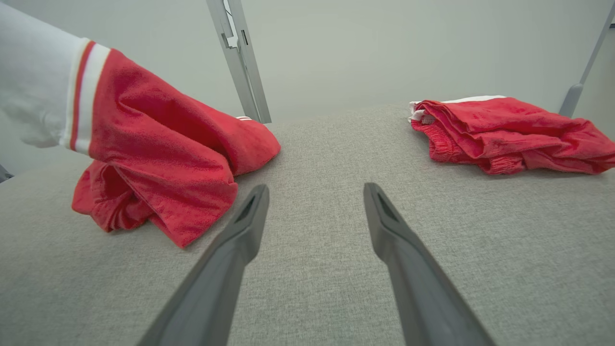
Prompt: What depth would a depth sensor at the camera report for the spot at pixel column 61, row 142?
Response: Close to 158 mm.

Prompt: Which is closer: the spot at pixel column 346, row 98, the spot at pixel column 439, row 221?
Response: It looks like the spot at pixel column 439, row 221 is nearer.

Prompt: distance from camera to the spot at pixel column 464, row 127?
Response: The spot at pixel column 464, row 127 sits about 238 mm away.

Prompt: What's the depth to the spot at pixel column 198, row 69?
Response: Roughly 658 mm.

Prompt: What distance separates the spot at pixel column 44, row 198 from the camera?
Response: It's roughly 336 mm from the lens.

Prompt: camera to the spot at pixel column 154, row 204 distance pls
Response: Looks like 196 mm.

Prompt: What's the spatial distance between the spot at pixel column 464, row 127 and the spot at pixel column 198, row 69?
Response: ~670 mm

